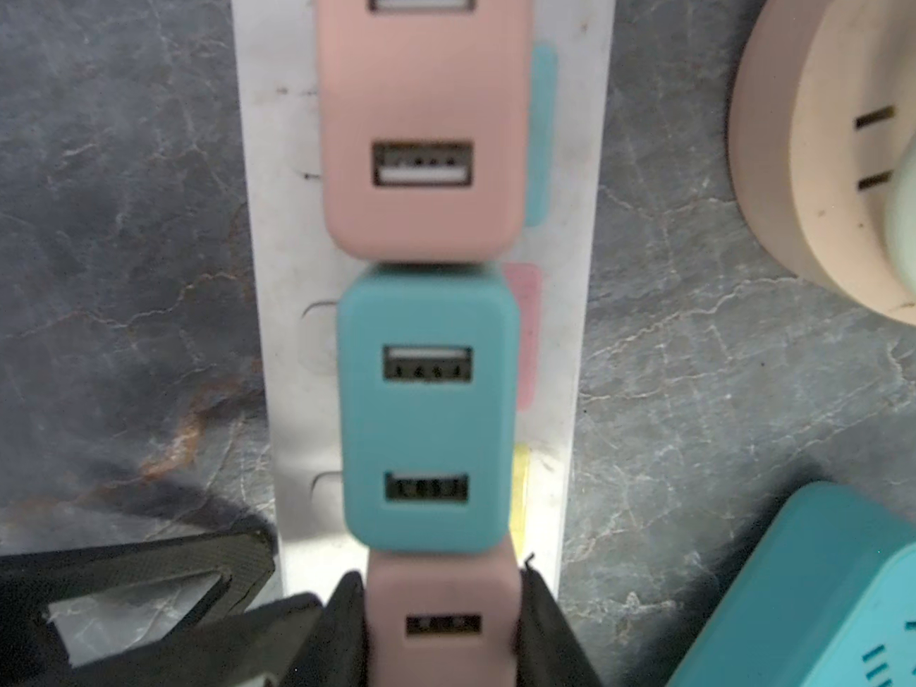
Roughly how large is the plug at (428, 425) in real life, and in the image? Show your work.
Physical size: about 4.0 cm
Edge pixels: (428, 269), (428, 551)
Size in pixels = 551 - 269 = 282 px
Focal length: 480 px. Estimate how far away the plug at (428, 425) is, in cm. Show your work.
Depth = focal length * physical size / size in pixels = 480 * 4.0 / 282 = 6.8 cm
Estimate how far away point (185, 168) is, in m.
0.13
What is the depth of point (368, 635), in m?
0.08
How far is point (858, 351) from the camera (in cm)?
14.7
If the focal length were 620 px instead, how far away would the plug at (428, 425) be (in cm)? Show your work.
Depth = focal length * physical size / size in pixels = 620 * 4.0 / 282 = 8.8 cm
